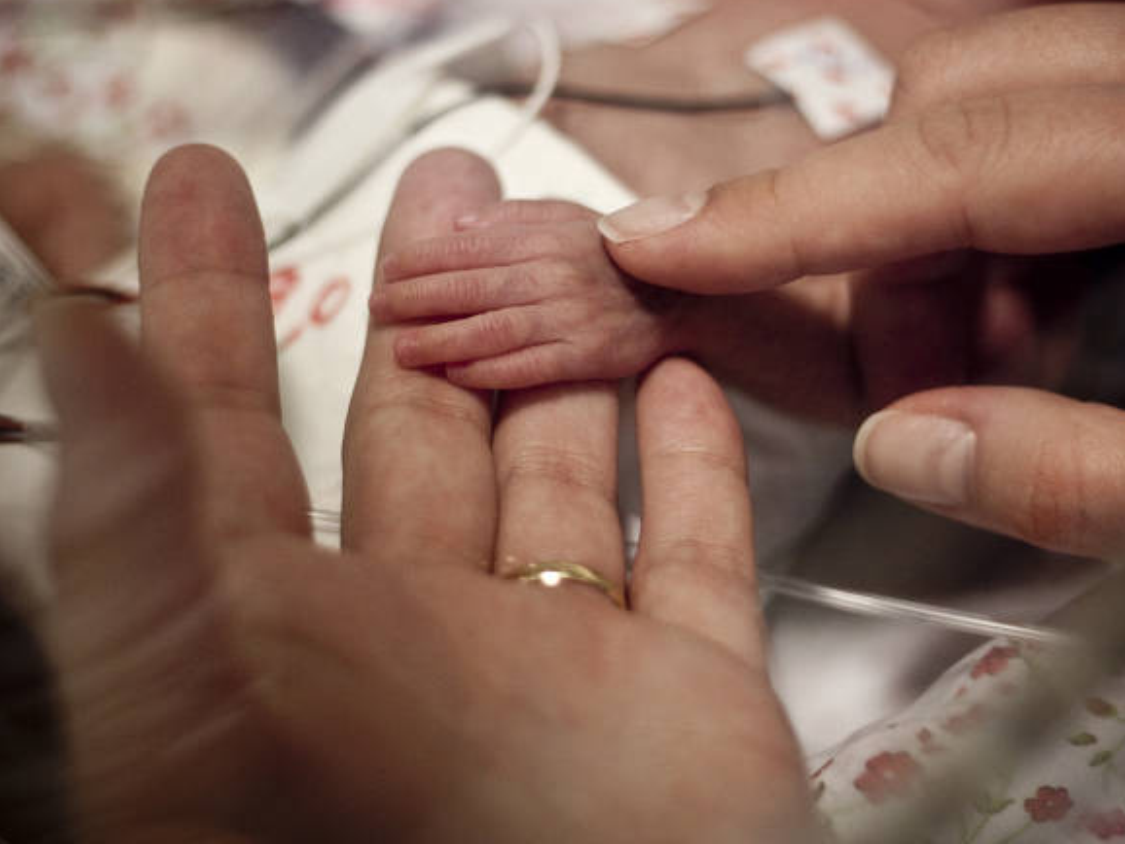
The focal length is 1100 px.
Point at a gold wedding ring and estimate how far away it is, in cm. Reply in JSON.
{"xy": [567, 576], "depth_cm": 18.0}
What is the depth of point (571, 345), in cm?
20.2
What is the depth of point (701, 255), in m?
0.20
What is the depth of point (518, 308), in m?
0.20
